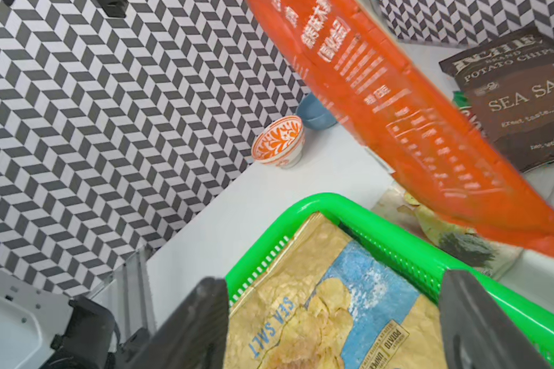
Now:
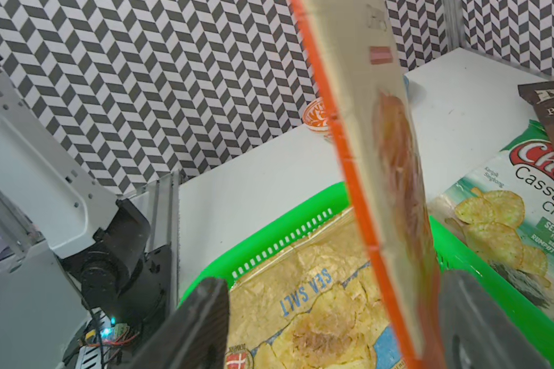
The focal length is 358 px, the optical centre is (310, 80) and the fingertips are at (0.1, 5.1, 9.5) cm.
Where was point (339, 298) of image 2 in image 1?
[304, 320]
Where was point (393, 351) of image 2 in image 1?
[358, 352]
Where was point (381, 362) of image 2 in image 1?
[349, 368]
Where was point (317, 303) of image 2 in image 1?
[284, 333]
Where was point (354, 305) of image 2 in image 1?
[318, 322]
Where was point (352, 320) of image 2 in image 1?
[318, 337]
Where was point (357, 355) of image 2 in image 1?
out of view
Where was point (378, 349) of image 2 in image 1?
[345, 356]
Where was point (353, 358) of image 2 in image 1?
out of view
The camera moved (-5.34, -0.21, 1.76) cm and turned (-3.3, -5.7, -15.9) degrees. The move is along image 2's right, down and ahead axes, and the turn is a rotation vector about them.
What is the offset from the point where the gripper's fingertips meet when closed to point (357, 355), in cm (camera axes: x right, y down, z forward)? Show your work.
In image 1: out of view, so can't triangulate
Estimated depth: about 28.3 cm
Right of the camera: about 3.6 cm
Down from the camera: about 20.4 cm
From the fingertips = (right, down, depth) - fingertips = (3.6, 20.4, 28.3) - (0.1, 5.1, 9.5) = (3.5, 15.3, 18.8) cm
Between the fingers? no
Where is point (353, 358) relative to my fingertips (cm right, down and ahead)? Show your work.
In image 1: out of view, so can't triangulate
Estimated depth: about 28.3 cm
Right of the camera: about 3.3 cm
Down from the camera: about 20.5 cm
From the fingertips = (right, down, depth) - fingertips = (3.3, 20.5, 28.3) - (0.1, 5.1, 9.5) = (3.2, 15.4, 18.8) cm
Between the fingers? no
